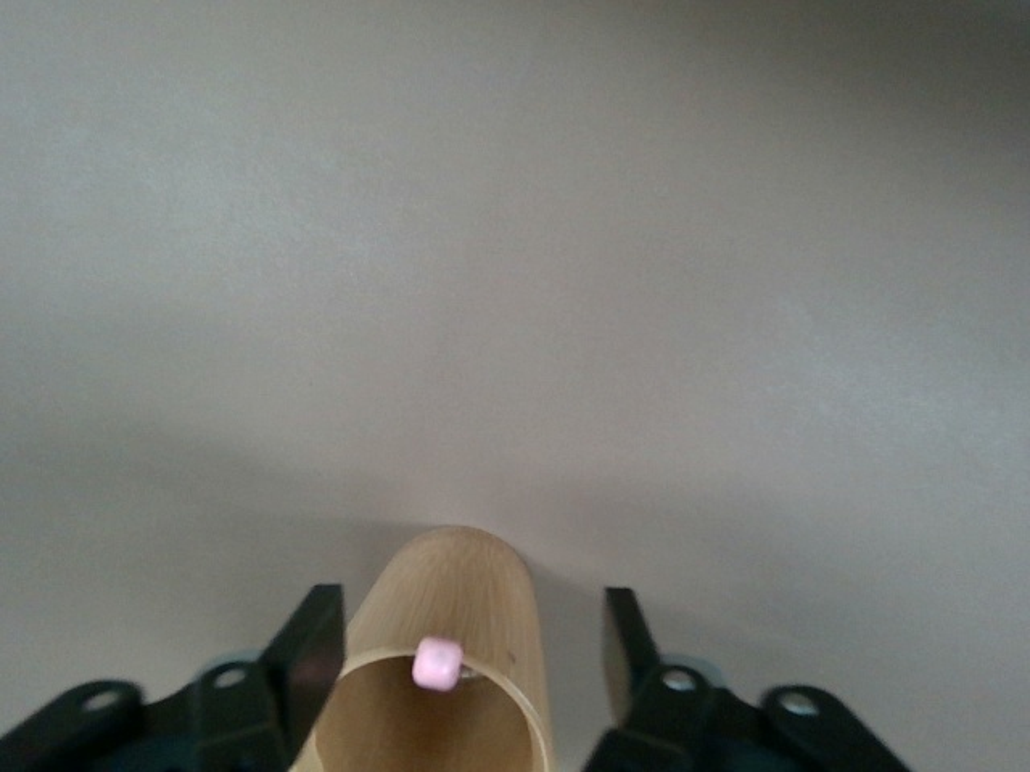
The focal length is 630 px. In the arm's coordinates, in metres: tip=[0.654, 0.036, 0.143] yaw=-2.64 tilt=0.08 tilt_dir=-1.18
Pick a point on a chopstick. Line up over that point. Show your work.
Chopstick: at (438, 661)
Spot straight below the gripper: (492, 499)
Error right in the image: about -0.013 m
Error up in the image: about -0.019 m
Image right, in the arm's axes = (cos(yaw), sin(yaw)) = (cos(-2.64), sin(-2.64)) = (-0.877, -0.481)
Image up, in the arm's axes = (-sin(yaw), cos(yaw)) = (0.481, -0.877)
Move = error right * image right + error up * image up = -0.013 * (-0.877, -0.481) + (-0.019) * (0.481, -0.877) = (0.002, 0.023) m
Goal = tip + move = (0.654, 0.036) + (0.002, 0.023) = (0.656, 0.059) m
Length of the move = sqrt(0.002^2 + 0.023^2) = 0.023 m
Already lined up (within 0.02 m)? 0.023 >= 0.02, so no
